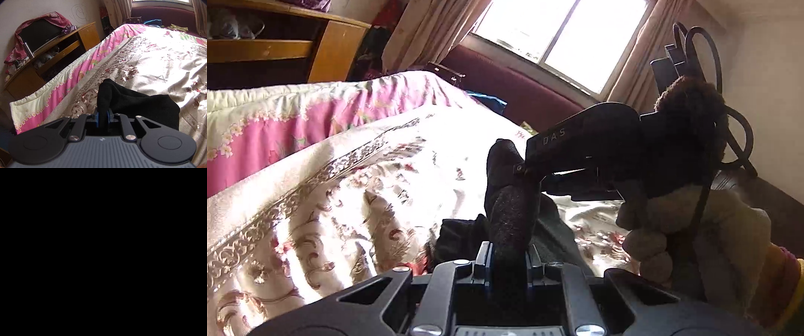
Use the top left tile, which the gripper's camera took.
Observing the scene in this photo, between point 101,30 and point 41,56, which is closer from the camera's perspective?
point 41,56

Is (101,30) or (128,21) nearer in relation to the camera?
(128,21)

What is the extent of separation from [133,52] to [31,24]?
1252mm

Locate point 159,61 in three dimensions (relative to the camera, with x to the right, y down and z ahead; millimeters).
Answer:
(267, -120, 387)

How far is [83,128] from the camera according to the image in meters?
0.07

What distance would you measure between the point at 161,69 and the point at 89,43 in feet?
3.35

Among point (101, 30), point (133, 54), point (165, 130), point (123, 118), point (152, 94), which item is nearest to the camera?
point (165, 130)

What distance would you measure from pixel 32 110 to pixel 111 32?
2.08m

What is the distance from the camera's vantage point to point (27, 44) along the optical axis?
0.68 metres

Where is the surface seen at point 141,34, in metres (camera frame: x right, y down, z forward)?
(0.342, -0.465, 0.695)

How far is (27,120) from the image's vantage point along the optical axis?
326 millimetres

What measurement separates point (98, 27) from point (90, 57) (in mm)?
1694

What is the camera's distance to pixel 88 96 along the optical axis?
364 mm

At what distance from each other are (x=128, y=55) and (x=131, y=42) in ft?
0.67

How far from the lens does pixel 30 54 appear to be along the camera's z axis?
0.74 metres

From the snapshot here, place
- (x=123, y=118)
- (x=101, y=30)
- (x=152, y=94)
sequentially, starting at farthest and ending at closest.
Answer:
(x=101, y=30)
(x=152, y=94)
(x=123, y=118)

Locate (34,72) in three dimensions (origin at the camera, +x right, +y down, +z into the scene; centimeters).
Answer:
(-64.8, -14.3, 75.3)

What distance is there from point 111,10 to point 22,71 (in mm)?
1940

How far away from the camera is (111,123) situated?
0.09 m

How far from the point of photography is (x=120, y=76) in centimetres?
39.5

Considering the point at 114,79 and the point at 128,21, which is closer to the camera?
the point at 114,79

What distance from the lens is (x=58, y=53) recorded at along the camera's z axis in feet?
2.85

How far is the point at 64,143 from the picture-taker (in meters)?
0.05
